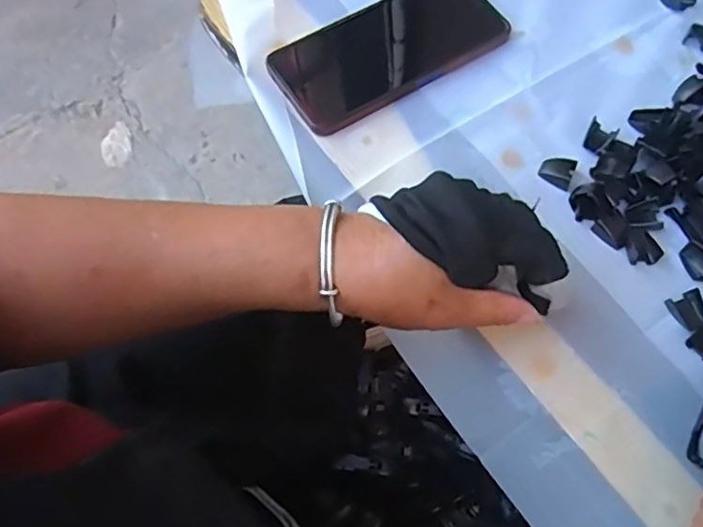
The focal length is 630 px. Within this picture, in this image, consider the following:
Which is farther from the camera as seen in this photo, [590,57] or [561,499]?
[590,57]

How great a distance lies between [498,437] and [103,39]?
97.6 cm

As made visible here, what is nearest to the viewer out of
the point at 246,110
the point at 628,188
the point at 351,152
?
the point at 628,188

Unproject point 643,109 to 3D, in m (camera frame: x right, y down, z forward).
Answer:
(0.204, -0.107, 0.424)

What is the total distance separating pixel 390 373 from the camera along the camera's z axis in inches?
22.81

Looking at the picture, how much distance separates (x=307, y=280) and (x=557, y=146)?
214 mm

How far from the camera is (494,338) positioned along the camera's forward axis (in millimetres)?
360

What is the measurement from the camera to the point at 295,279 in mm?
306

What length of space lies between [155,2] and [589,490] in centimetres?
107.6

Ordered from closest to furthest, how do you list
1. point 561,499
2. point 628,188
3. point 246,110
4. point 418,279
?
1. point 418,279
2. point 561,499
3. point 628,188
4. point 246,110

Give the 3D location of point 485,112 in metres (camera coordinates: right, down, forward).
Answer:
(0.093, -0.104, 0.428)

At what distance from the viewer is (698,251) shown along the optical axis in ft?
1.22

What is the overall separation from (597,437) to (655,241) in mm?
133

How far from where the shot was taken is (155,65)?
1065 mm

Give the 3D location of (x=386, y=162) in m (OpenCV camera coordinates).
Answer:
(0.024, -0.068, 0.422)

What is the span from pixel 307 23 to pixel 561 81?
187 mm

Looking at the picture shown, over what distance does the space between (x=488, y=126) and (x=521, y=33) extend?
9.0 cm

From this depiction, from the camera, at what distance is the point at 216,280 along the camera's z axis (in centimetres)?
31.1

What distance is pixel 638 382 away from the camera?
34.6 cm

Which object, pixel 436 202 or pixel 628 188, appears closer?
pixel 436 202

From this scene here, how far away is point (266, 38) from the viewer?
0.45 meters

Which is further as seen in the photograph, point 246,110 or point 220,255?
point 246,110

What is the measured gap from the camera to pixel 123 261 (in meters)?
0.31
